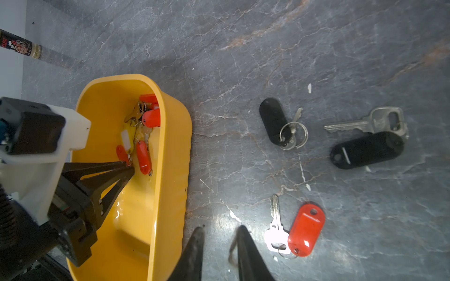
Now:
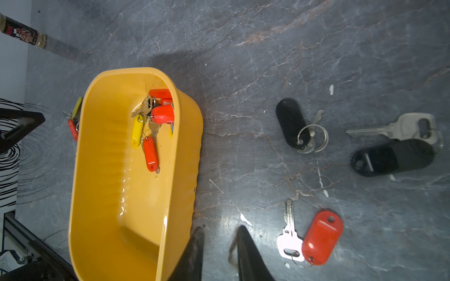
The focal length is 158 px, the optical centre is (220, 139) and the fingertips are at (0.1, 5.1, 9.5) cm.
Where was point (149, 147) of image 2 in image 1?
[141, 150]
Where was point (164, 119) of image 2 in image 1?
[154, 123]
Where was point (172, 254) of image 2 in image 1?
[164, 252]
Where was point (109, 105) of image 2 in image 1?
[101, 112]
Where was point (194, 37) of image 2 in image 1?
[181, 43]
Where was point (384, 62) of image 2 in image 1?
[356, 61]
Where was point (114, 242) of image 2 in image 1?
[110, 245]
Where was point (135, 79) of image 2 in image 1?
[125, 86]
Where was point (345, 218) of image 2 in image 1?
[327, 210]
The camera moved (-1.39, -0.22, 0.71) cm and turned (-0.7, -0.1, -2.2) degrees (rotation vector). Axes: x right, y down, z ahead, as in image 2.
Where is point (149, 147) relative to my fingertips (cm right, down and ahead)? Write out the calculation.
Match in image 1: (141, 150)
Lens distortion: small
With the camera's turn undone = (141, 150) rotated by (0.7, 0.1, 2.2) degrees = (141, 145)
Shift in x = 141 − 149 = -8 px, too small to triangulate
Depth ≈ 22.8 cm
Right of the camera ≈ -10.3 cm
Down from the camera ≈ 1.0 cm
Offset = (right, down, depth) − fingertips = (-10.3, 1.0, 22.8) − (0.1, 5.1, 9.5) = (-10.4, -4.1, 13.3) cm
Is that point where the fingertips would close? no
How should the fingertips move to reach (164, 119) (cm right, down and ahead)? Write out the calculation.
Match in image 1: (154, 123)
Lens distortion: small
With the camera's turn undone = (154, 123) rotated by (0.7, 0.1, 2.2) degrees = (155, 119)
Shift in x = 155 − 164 = -9 px, too small to triangulate
Depth ≈ 21.0 cm
Right of the camera ≈ -7.5 cm
Down from the camera ≈ -2.5 cm
Offset = (right, down, depth) − fingertips = (-7.5, -2.5, 21.0) − (0.1, 5.1, 9.5) = (-7.6, -7.6, 11.5) cm
Is that point where the fingertips would close? no
